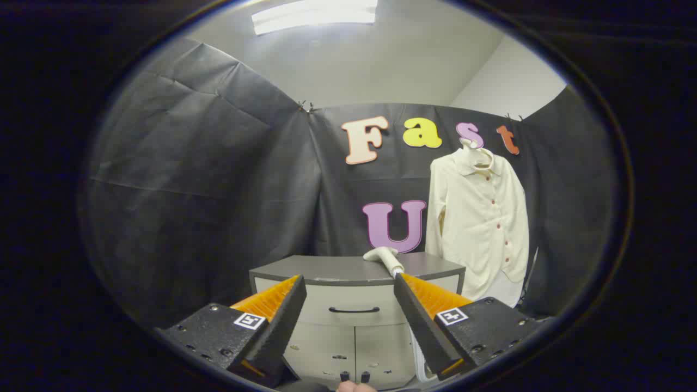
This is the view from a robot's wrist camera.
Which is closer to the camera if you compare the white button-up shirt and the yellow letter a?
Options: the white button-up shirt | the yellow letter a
the white button-up shirt
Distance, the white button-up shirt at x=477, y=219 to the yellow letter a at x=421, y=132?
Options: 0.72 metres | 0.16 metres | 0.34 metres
0.72 metres
